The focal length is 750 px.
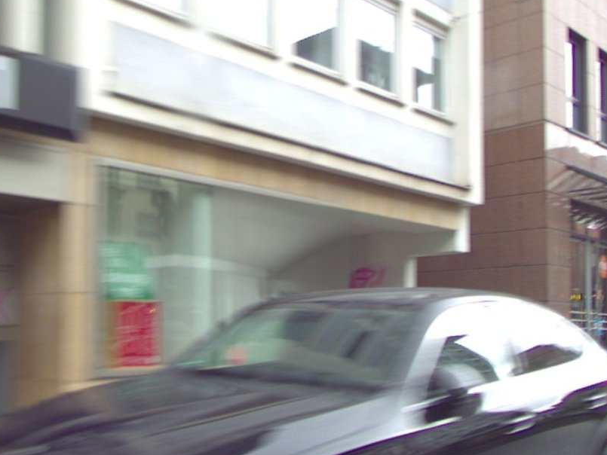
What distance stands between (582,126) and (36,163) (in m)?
12.5

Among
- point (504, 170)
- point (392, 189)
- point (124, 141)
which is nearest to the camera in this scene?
point (124, 141)

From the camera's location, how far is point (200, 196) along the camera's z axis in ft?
26.8

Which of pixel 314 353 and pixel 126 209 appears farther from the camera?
pixel 126 209

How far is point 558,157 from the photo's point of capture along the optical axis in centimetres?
1521

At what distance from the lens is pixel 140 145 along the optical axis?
24.3 feet

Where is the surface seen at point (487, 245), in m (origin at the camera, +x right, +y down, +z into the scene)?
(3.52, 0.38, 15.60)

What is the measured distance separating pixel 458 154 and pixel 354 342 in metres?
7.99

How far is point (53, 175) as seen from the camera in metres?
6.56

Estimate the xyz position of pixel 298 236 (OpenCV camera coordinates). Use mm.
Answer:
(-87, 118, 9862)

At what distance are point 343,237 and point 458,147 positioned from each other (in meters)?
2.52

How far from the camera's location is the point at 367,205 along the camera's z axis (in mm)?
10350

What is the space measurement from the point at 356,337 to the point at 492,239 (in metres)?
11.1

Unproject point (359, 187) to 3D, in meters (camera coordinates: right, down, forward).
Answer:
(0.69, -0.50, 10.26)

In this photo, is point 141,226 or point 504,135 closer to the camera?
point 141,226

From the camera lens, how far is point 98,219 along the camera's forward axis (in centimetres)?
780

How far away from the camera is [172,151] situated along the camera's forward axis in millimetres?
7720

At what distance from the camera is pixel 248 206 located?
962cm

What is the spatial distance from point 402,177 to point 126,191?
163 inches

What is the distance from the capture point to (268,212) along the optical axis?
990cm

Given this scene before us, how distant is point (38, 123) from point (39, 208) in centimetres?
116

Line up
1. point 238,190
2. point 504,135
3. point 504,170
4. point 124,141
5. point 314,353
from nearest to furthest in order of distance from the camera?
point 314,353
point 124,141
point 238,190
point 504,170
point 504,135

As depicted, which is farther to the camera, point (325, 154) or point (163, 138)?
point (325, 154)
